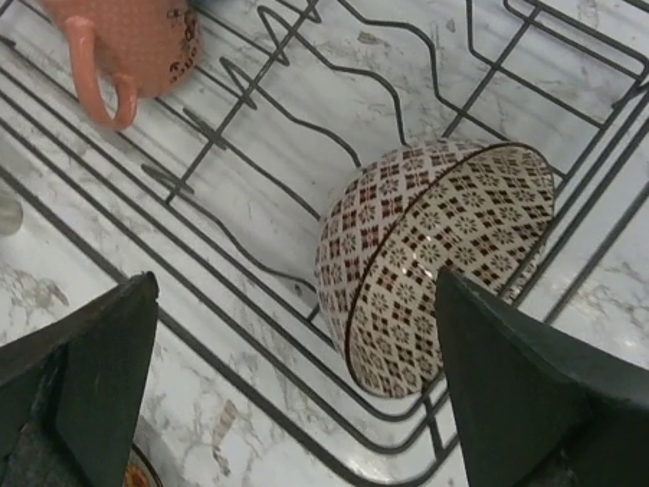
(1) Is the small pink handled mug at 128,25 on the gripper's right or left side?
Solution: left
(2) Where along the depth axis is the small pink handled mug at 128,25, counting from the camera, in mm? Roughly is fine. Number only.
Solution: 285
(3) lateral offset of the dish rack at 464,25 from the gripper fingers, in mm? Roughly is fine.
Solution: 96 right
